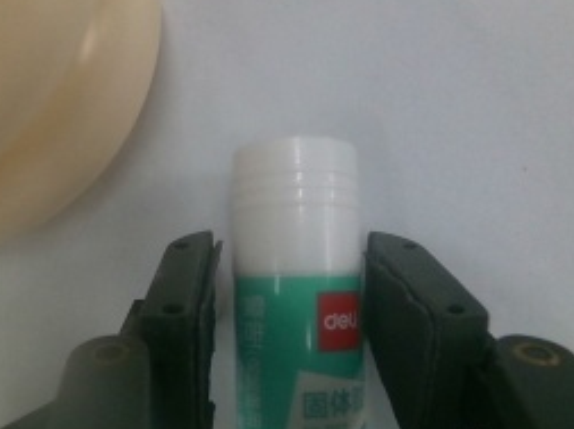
Operator: What does the white cap measure across?
Robot: Approx. 0.8 inches.
Operator: For this image, determine the depth of the white cap.
Robot: Approx. 3.0 inches.
